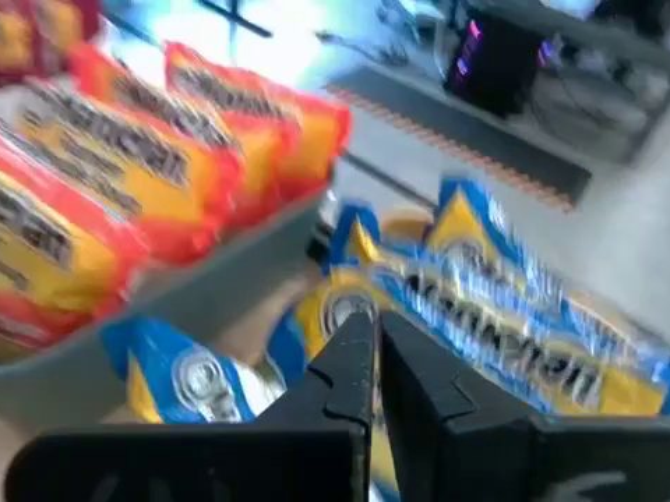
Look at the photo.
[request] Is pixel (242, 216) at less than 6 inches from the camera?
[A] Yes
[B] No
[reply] B
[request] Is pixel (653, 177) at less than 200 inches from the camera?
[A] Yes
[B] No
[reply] A
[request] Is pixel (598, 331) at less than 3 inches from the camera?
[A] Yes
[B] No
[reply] B
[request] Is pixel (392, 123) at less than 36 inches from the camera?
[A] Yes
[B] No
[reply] B
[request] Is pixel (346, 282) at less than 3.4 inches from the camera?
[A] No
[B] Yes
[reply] A
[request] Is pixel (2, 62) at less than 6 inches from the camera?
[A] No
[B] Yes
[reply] A
